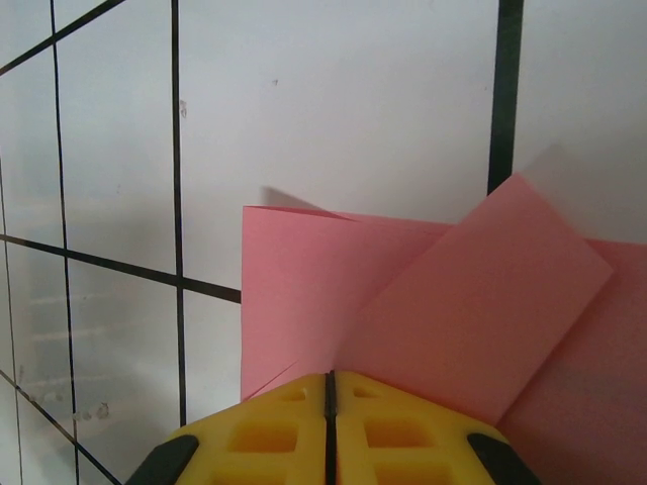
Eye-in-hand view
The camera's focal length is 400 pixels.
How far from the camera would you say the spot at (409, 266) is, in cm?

That's 7.6 centimetres.

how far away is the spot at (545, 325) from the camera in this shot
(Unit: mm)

The camera is 63 millimetres from the spot at (545, 325).

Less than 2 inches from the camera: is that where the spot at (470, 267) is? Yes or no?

no

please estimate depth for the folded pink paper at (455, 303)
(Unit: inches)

Somewhere near 2.8 inches.

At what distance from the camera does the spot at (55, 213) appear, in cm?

Somewhere near 19.9 centimetres.

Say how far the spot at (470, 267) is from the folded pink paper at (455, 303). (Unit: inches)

About 0.3 inches apart.

